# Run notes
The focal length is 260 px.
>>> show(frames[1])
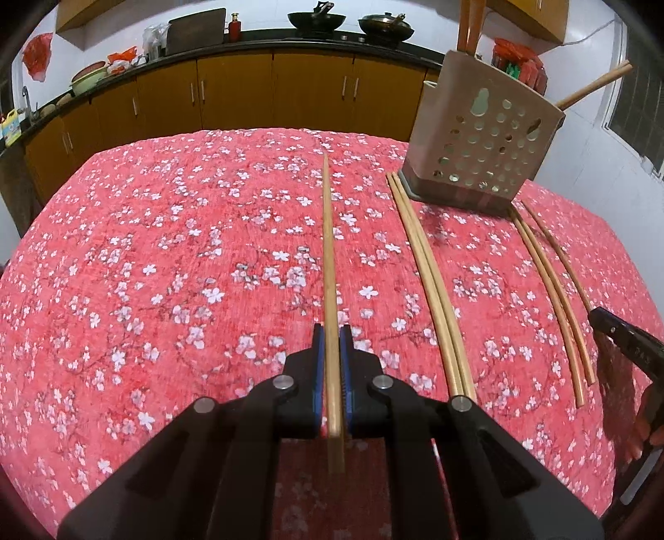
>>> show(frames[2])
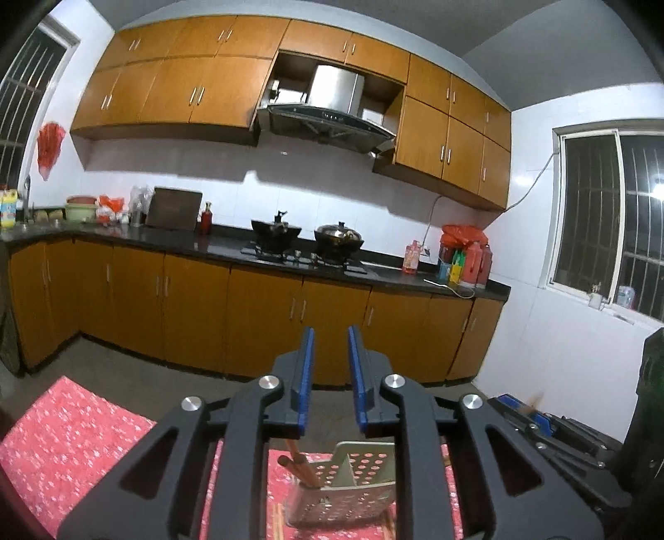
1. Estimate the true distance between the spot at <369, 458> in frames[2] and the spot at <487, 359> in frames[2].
Somewhere around 79.1 inches.
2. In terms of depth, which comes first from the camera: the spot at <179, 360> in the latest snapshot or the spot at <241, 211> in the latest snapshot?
I'd say the spot at <179, 360> in the latest snapshot.
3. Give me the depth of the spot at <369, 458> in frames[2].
Approximately 9.7 inches.
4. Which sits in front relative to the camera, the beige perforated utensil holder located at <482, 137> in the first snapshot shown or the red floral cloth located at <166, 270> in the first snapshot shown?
Looks like the red floral cloth.
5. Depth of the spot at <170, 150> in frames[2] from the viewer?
I'd say 60.0 inches.
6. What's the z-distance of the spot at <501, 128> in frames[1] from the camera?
Maybe 6.2 inches.
